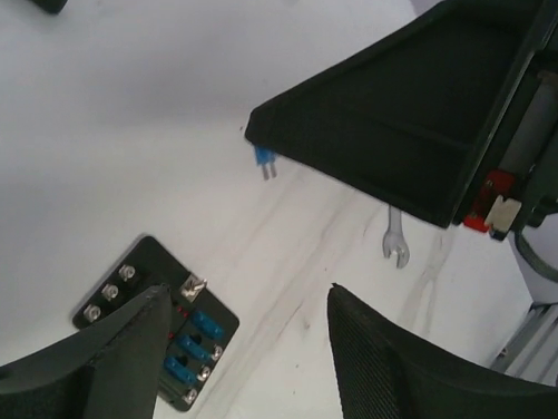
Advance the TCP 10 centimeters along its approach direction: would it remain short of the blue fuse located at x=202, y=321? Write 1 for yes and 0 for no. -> 0
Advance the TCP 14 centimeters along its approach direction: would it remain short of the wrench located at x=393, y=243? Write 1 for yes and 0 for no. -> 1
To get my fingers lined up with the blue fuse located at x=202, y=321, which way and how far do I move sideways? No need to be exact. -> 2 centimeters left
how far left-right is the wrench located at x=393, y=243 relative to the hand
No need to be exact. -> 15 centimeters right
